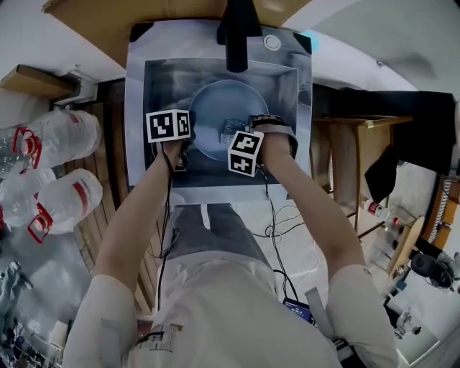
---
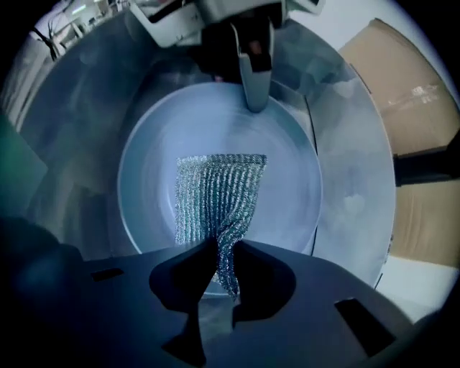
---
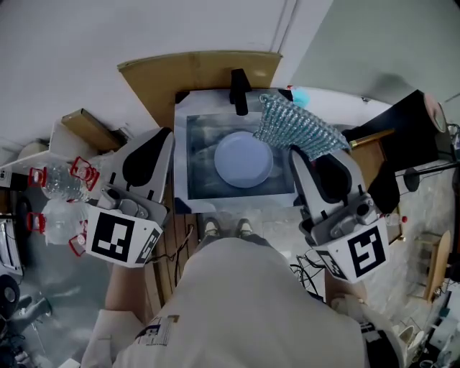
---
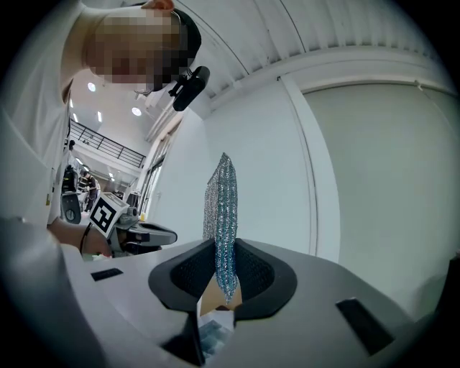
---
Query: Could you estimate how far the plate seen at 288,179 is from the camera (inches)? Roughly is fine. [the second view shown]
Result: 6
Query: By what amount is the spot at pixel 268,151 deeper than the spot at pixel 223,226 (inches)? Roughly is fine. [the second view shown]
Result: 2
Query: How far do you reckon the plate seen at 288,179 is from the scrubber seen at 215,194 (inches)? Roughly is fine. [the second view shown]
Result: 5
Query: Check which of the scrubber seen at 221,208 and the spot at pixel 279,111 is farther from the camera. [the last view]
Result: spot at pixel 279,111
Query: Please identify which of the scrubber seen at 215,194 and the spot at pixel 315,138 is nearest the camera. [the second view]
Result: scrubber seen at 215,194
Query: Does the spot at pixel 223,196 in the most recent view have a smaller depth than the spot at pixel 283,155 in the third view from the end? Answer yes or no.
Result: Yes
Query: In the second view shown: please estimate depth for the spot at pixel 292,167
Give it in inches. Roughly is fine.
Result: 6
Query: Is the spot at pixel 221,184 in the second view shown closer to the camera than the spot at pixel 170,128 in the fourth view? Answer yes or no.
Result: Yes
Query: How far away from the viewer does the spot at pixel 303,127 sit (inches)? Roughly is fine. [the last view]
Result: 21
